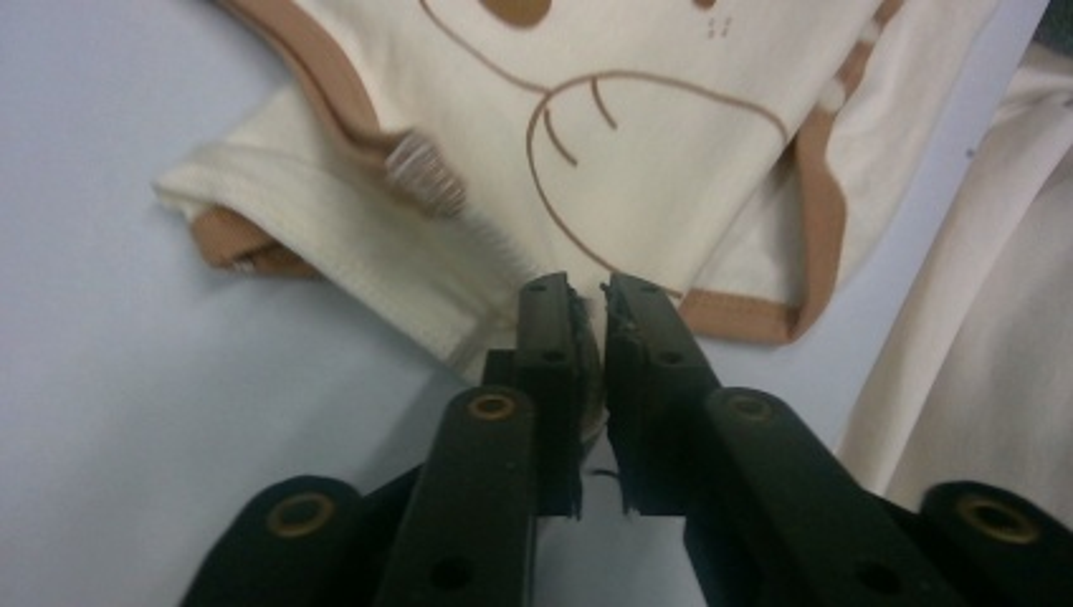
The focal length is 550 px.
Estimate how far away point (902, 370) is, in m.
0.151
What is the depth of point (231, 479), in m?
0.099
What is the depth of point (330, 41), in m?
0.123
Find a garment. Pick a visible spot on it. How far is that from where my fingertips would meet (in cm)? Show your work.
Where the fingertips would meet: at (583, 340), depth ≈ 11.4 cm
Garment: at (676, 142), depth ≈ 12.8 cm
Ahead = object depth - fingertip depth = 12.8 - 11.4 = 1.4 cm
Right of the fingertips ≈ 2.3 cm
Down from the fingertips ≈ -4.5 cm
Distance = sqrt(ahead^2 + right^2 + down^2) = sqrt(1.4^2 + 2.3^2 + (-4.5)^2) = 5.2 cm
